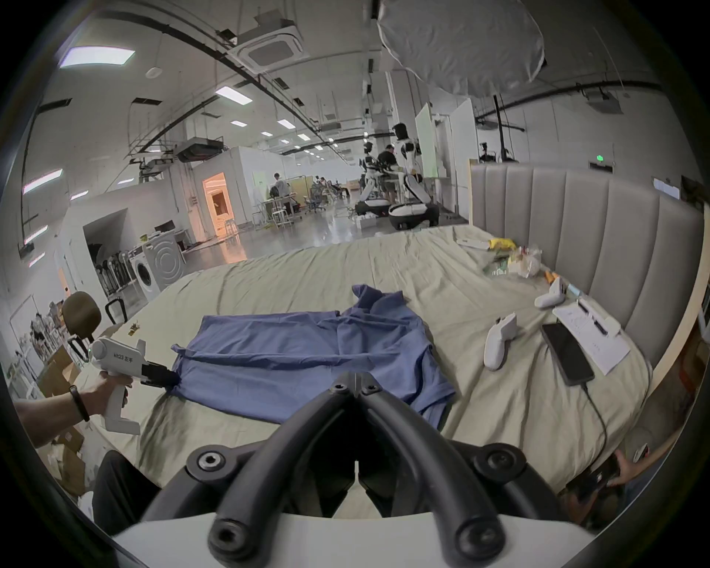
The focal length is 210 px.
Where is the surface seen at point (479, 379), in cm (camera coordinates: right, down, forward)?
(20.5, 15.8, 28.6)

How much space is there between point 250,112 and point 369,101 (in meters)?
4.192

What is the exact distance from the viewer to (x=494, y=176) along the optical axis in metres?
0.719

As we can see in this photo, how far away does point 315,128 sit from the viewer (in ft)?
20.210

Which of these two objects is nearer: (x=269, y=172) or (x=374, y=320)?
(x=374, y=320)

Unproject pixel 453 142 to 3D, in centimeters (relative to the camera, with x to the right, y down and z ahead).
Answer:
(156.6, -225.6, 261.0)

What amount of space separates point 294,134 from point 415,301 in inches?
318.82

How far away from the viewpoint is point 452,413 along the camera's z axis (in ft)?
0.815

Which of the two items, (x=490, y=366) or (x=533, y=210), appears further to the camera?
(x=533, y=210)

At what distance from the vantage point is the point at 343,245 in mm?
1040

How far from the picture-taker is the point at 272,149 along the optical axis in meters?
6.241

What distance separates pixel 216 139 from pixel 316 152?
12.592 ft

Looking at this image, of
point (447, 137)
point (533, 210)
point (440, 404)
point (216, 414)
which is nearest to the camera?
point (440, 404)

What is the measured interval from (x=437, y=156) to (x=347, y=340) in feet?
13.068

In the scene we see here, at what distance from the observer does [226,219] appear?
255.20 inches

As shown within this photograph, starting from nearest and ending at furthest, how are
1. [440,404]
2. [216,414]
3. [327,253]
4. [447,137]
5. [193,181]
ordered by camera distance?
[440,404]
[216,414]
[327,253]
[447,137]
[193,181]

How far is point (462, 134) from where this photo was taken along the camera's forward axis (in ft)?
7.176

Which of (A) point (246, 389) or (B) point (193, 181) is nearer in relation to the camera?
(A) point (246, 389)

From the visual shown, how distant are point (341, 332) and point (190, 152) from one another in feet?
25.570

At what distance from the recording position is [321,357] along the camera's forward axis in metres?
0.383

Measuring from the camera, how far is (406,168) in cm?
246.0

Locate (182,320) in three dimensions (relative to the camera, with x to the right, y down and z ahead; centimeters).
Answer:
(-64.7, 13.7, 60.5)

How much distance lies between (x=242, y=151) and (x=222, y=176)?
114.0 centimetres
